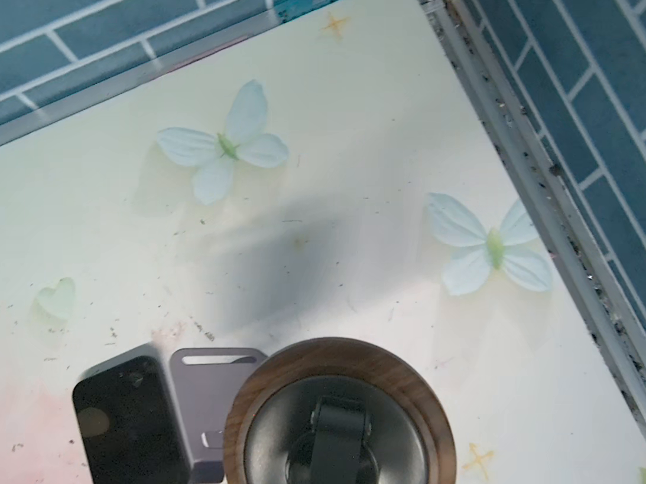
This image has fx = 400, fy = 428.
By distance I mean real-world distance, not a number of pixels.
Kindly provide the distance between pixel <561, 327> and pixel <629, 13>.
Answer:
~8.0 inches
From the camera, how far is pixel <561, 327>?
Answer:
~12.2 inches
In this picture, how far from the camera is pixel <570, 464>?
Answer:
~11.1 inches
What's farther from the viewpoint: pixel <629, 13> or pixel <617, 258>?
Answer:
Pixel <617, 258>
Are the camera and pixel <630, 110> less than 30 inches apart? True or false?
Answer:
True
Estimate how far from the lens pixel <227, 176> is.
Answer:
~14.2 inches
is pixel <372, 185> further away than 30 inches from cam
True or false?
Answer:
False
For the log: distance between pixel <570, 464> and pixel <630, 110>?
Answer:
~9.6 inches
